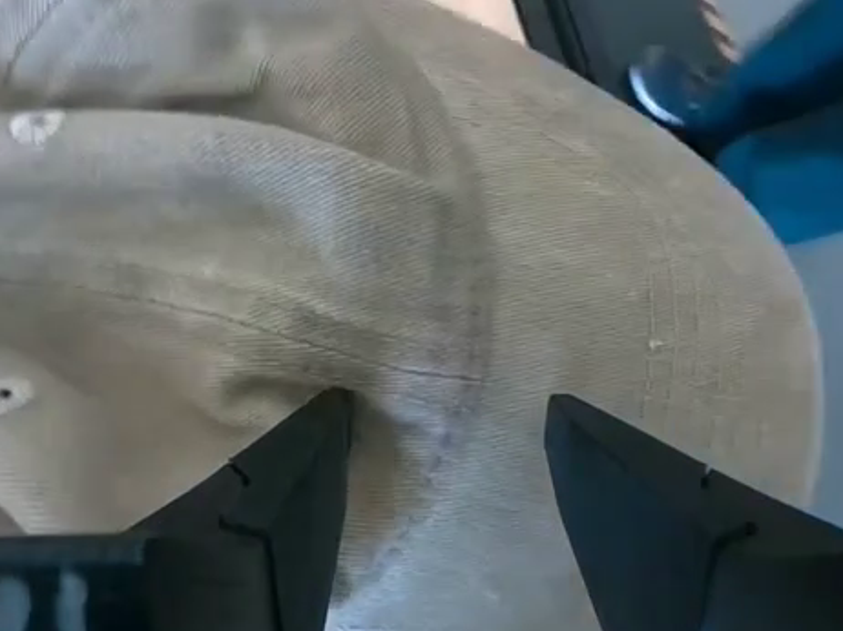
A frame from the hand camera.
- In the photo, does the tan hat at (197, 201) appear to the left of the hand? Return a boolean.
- true
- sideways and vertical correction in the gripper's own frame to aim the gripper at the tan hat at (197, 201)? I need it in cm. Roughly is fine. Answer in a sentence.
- To line the gripper up with the tan hat at (197, 201) in its own frame, it should move 5 centimetres to the left and 4 centimetres up.
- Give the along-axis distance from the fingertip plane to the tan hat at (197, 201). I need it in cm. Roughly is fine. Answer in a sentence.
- In the pointing direction, the distance still to close between the jaws and the tan hat at (197, 201) is 2 centimetres.
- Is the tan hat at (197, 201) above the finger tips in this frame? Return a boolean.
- True.
